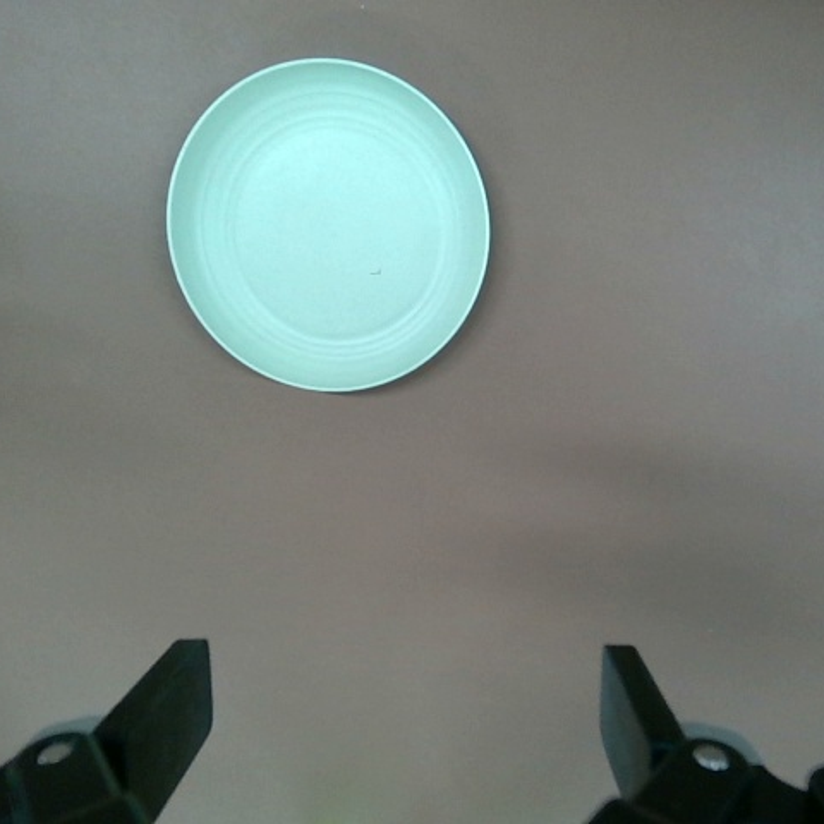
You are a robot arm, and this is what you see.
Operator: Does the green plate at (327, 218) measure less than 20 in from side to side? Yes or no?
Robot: Yes
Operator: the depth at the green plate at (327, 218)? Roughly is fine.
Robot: ~48 cm
